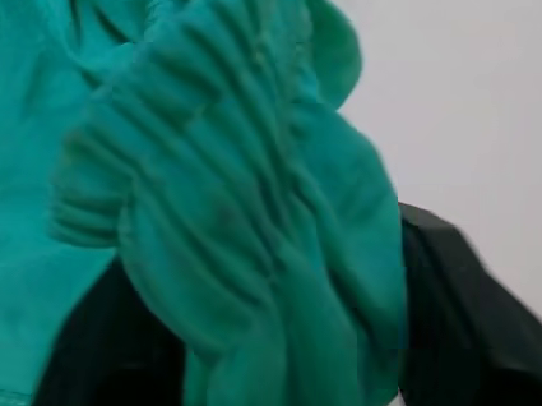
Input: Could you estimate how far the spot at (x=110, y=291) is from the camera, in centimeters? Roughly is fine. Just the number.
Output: 6
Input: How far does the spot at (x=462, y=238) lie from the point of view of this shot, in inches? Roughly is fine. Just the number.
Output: 3
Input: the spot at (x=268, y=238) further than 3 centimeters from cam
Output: yes
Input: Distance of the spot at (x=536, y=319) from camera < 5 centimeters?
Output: no
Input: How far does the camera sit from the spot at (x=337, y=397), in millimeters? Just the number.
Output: 65
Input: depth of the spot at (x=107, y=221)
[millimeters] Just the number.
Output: 65
